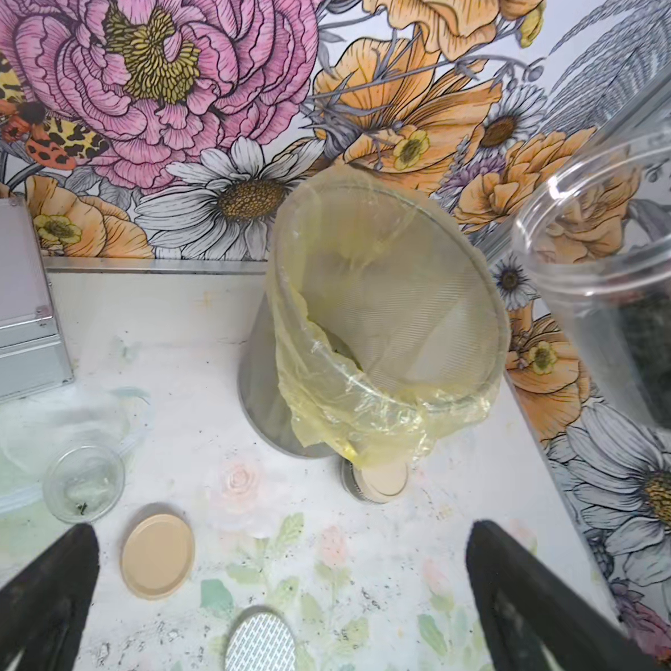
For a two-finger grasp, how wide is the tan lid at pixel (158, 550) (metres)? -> 0.077 metres
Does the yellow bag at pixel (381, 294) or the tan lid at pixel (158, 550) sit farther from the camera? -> the yellow bag
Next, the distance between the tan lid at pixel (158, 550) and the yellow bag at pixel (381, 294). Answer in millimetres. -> 415 millimetres
